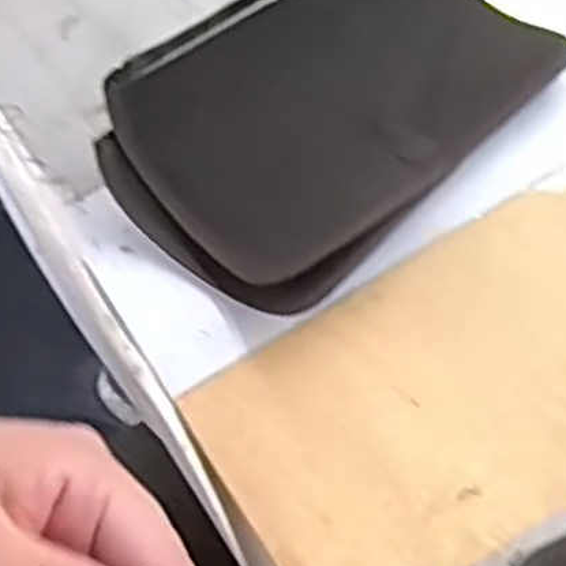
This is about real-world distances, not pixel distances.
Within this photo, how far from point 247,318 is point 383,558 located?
123 millimetres

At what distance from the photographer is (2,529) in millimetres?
231

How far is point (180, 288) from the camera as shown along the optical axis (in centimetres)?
45.6

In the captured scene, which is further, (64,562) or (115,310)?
(115,310)

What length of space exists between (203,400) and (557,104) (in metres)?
0.24

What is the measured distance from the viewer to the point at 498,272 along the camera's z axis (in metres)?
0.46

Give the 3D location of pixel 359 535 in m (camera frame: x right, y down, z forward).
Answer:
(0.031, 0.104, 0.399)

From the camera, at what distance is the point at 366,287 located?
0.45m

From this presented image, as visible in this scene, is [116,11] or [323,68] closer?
[323,68]

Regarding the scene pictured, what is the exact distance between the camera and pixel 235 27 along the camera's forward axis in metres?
0.48

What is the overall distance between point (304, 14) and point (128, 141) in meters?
0.12

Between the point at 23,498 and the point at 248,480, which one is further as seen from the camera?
the point at 248,480

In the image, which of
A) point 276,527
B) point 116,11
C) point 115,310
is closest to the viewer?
point 276,527

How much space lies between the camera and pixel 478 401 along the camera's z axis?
0.43 m

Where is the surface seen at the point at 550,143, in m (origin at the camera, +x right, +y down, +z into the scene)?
(0.139, -0.072, 0.491)

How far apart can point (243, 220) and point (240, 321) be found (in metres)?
0.05

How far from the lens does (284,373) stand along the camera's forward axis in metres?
0.43

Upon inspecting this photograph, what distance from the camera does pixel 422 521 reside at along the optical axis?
1.313ft

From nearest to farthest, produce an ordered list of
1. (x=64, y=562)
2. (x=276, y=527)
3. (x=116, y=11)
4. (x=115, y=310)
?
1. (x=64, y=562)
2. (x=276, y=527)
3. (x=115, y=310)
4. (x=116, y=11)

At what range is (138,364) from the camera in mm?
437

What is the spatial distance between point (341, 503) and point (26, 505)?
0.19m

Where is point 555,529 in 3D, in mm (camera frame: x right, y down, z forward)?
(110, 100, 392)

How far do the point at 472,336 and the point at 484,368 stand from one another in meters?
0.02
